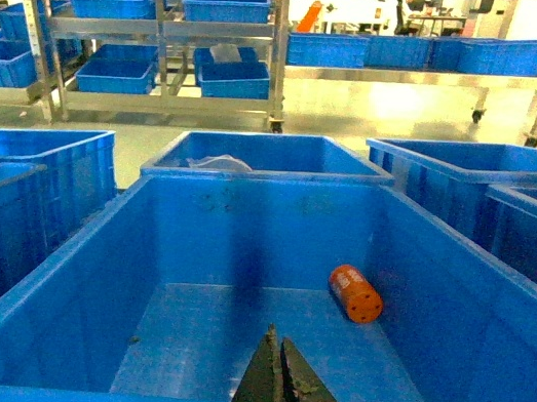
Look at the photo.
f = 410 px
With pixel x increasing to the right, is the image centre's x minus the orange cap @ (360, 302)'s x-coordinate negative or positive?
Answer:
negative
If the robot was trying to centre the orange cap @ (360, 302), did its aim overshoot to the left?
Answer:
yes
